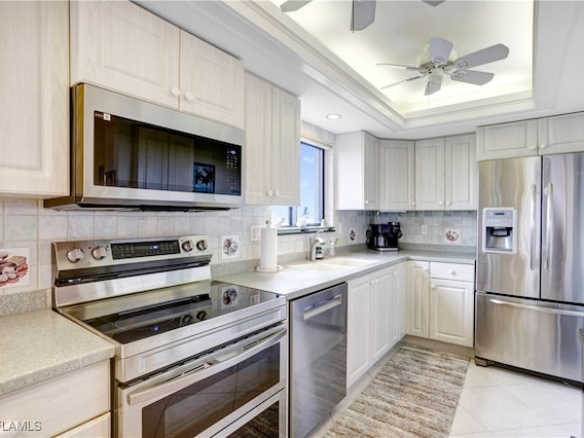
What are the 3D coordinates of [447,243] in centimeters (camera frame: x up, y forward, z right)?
(-28, 361, 179)

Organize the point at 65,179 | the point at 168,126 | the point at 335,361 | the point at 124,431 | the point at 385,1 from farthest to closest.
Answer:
the point at 335,361, the point at 385,1, the point at 168,126, the point at 65,179, the point at 124,431

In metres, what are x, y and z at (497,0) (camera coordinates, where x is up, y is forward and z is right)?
(1.18, 1.69, 1.11)

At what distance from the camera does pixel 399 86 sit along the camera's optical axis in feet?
9.15

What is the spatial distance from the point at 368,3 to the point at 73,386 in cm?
178

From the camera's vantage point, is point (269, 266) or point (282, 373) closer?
point (282, 373)

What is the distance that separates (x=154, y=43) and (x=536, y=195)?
9.45ft

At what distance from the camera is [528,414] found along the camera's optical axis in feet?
6.88

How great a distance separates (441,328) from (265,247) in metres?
2.05

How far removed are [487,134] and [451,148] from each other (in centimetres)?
49

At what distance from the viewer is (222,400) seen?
1285 millimetres

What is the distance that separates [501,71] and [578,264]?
161 centimetres

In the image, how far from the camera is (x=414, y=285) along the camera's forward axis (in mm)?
3204

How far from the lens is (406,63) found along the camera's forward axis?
2.43 m

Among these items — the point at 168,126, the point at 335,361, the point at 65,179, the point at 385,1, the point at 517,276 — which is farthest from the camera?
the point at 517,276

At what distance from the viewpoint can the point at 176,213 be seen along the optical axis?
5.93 feet

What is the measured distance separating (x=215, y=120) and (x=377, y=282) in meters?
1.79

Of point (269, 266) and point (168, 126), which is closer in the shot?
point (168, 126)

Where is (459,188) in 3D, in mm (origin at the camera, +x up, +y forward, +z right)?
(319, 3311, 1760)

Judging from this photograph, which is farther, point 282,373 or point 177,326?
point 282,373

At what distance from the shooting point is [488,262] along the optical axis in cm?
277

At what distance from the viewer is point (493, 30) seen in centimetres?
196

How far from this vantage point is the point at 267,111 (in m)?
2.05
